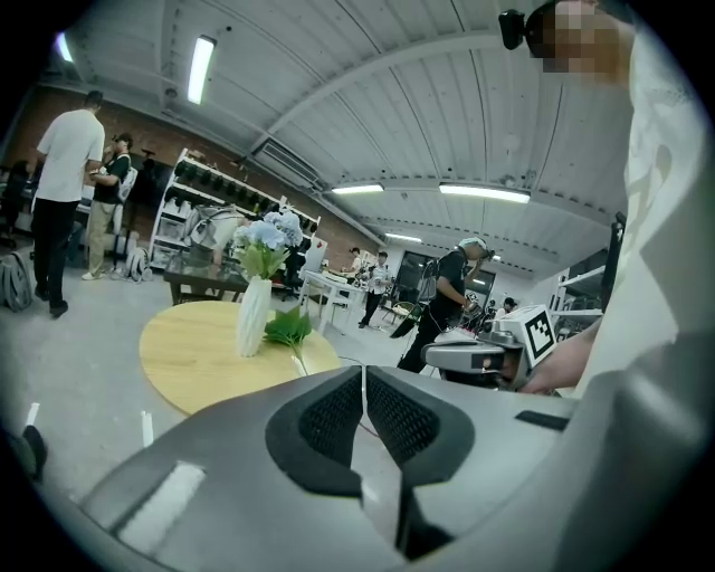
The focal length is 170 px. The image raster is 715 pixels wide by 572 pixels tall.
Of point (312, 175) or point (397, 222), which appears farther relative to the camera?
point (397, 222)

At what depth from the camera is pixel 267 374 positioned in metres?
0.359

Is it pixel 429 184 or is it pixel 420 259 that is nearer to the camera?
pixel 429 184

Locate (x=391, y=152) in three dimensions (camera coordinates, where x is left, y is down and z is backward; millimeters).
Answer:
(-473, -1986, -2147)

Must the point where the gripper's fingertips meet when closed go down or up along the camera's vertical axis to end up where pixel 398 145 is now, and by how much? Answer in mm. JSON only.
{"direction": "up", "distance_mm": 2011}

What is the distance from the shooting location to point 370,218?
5.100 metres

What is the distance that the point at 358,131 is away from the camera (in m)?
1.889

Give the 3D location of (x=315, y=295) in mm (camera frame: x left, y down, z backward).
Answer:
(688, 175, -2565)

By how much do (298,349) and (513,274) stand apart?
5.749 meters

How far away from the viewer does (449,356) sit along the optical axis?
0.625ft

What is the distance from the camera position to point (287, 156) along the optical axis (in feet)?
8.594

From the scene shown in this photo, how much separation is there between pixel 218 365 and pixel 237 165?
12.037 feet

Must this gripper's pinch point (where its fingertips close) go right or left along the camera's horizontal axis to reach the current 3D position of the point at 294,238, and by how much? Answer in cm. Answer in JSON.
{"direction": "left", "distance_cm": 16.7}

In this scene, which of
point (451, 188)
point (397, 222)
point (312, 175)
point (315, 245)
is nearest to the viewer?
point (451, 188)

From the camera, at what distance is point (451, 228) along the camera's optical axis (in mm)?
3950

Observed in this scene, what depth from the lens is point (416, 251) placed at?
17.181ft

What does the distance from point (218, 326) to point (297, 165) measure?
3578 millimetres

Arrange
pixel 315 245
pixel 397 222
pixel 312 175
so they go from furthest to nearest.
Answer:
pixel 397 222
pixel 315 245
pixel 312 175

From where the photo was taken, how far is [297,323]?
1.724 ft

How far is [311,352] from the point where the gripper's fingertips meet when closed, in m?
0.500

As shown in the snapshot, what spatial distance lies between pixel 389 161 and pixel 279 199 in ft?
8.453

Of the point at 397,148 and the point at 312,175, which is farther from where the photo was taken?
the point at 312,175

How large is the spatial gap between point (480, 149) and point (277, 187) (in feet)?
12.776

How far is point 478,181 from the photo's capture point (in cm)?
197.0

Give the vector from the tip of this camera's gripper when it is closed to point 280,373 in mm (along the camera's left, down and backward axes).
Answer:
(212, 178, -274)

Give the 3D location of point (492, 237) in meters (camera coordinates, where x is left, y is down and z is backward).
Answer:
(-3.165, -1.126, -3.383)

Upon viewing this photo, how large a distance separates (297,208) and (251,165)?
145.1 cm
